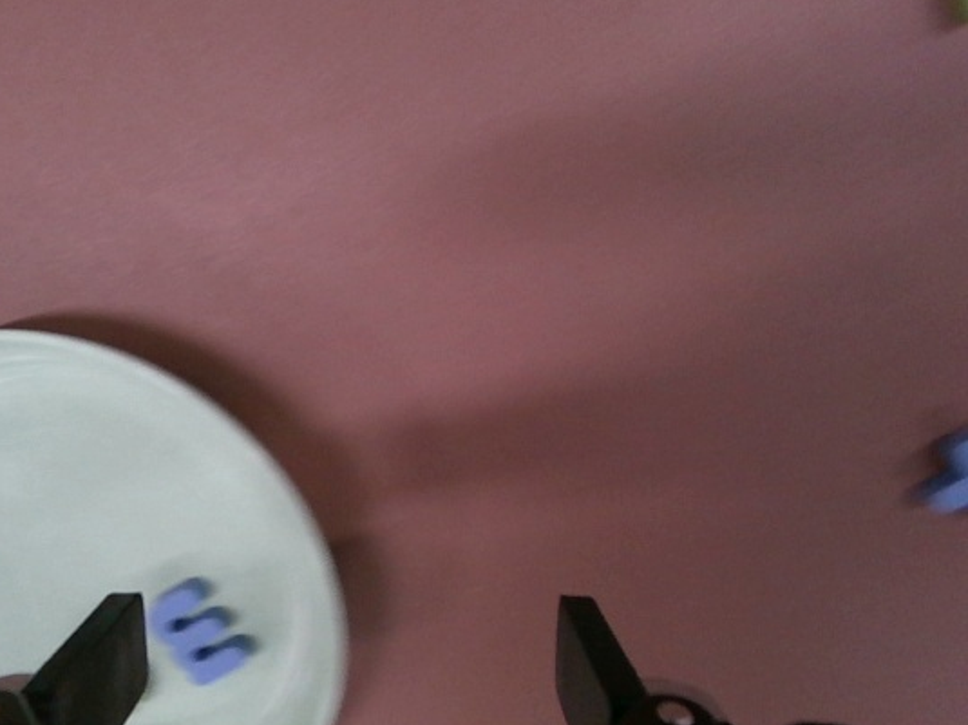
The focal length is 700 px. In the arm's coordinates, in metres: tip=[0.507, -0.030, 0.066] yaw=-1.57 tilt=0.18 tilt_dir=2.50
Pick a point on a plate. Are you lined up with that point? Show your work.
Plate: pixel (9, 476)
Where the gripper would land: (388, 504)
Gap right in the picture ~ -0.133 m
Gap up in the picture ~ 0.008 m
Picture right, in the arm's axes = (cos(yaw), sin(yaw)) = (cos(-1.57), sin(-1.57)) = (0.001, -1.000)
Picture up, in the arm's axes = (-sin(yaw), cos(yaw)) = (1.000, 0.001)
Move = gap right * picture right + gap up * picture up = -0.133 * (0.001, -1.000) + 0.008 * (1.000, 0.001) = (0.008, 0.133) m
Target = tip + move = (0.507, -0.030) + (0.008, 0.133) = (0.515, 0.103) m
Distance to move = sqrt(0.008**2 + 0.133**2) = 0.133 m
Lined up (within 0.02 m)? 0.133 >= 0.02, so no
